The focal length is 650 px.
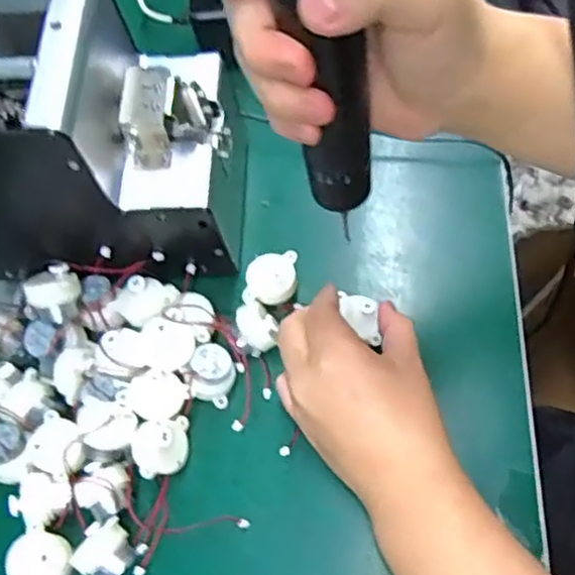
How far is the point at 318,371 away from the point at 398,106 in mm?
138

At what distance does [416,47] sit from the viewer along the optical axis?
0.873 feet

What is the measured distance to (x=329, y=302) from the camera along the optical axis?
1.283ft

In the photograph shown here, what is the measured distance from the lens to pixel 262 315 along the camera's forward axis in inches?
16.69

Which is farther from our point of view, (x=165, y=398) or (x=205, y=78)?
(x=205, y=78)

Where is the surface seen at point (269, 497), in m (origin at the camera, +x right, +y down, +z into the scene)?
(-0.010, 0.131, 0.393)

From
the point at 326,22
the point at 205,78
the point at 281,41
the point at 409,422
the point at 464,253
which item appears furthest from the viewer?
the point at 464,253

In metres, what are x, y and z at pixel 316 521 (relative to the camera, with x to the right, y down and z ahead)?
(0.018, 0.144, 0.384)

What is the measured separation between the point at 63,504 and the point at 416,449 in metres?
0.214

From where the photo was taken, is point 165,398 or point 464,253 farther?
point 464,253

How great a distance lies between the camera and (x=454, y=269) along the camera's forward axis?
1.689 ft

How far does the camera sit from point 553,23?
30.7 centimetres

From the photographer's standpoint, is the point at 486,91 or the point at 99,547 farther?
the point at 99,547

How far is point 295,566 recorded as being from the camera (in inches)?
14.56

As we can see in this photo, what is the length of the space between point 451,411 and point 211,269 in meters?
0.204

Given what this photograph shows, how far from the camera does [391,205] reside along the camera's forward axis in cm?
48.8

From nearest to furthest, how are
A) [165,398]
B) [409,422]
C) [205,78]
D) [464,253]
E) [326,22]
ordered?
[326,22], [409,422], [165,398], [205,78], [464,253]

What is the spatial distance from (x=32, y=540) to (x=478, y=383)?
0.322 metres

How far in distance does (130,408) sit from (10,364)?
0.093 metres

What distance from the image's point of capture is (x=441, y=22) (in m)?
0.256

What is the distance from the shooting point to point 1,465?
40.9 centimetres

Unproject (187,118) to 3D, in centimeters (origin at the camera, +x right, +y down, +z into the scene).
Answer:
(-5.9, -10.1, 43.9)

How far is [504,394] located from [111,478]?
289mm
